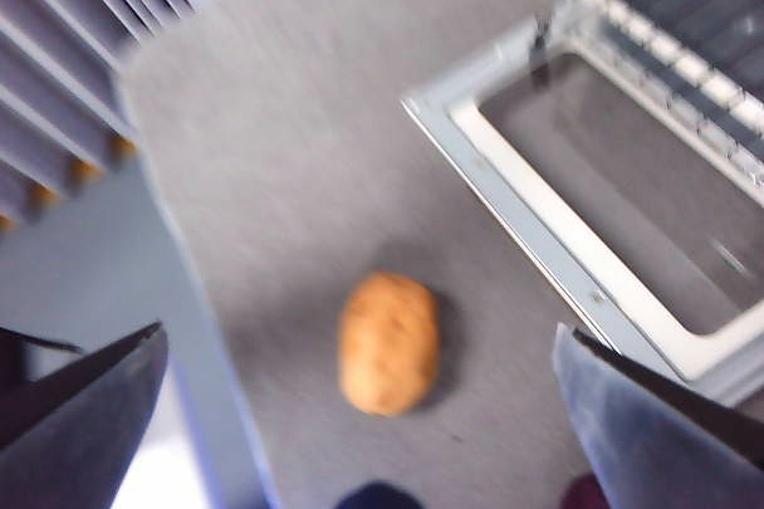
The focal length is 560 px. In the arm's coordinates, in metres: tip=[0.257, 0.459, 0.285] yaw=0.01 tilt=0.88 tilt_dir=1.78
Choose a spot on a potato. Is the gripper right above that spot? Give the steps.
Potato: at (388, 343)
Where the gripper would land: (462, 460)
Gap right in the picture ≈ -0.036 m
Gap up in the picture ≈ 0.062 m
Picture right, in the arm's axes = (cos(yaw), sin(yaw)) = (cos(0.01), sin(0.01)) = (1.000, 0.010)
Picture up, in the arm's axes = (-sin(yaw), cos(yaw)) = (-0.010, 1.000)
Move = gap right × picture right + gap up × picture up = -0.036 × (1.000, 0.010) + 0.062 × (-0.010, 1.000) = (-0.037, 0.062) m
Target = tip + move = (0.257, 0.459) + (-0.037, 0.062) = (0.220, 0.521) m
Distance to move = √((-0.037)² + 0.062²) = 0.072 m
Lined up (within 0.02 m)? 0.072 ≥ 0.02, so no
